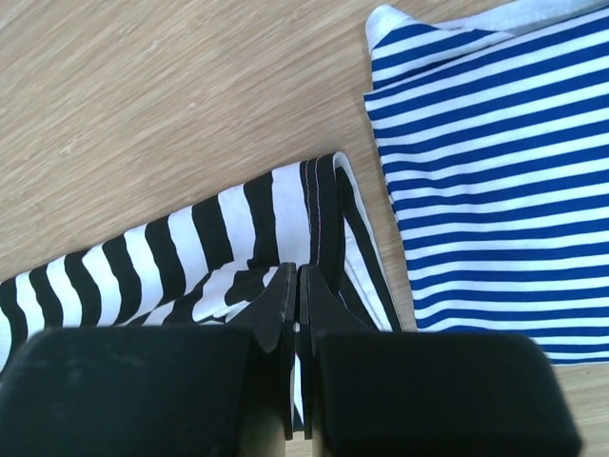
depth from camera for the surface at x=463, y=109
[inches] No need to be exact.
6 inches
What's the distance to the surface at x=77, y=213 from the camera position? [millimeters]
264 millimeters
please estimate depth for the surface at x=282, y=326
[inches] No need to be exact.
4 inches
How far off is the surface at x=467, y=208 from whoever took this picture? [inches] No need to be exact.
7 inches
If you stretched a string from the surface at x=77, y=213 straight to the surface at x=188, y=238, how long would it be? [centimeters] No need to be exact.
9 centimeters
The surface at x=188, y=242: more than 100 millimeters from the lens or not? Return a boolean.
true
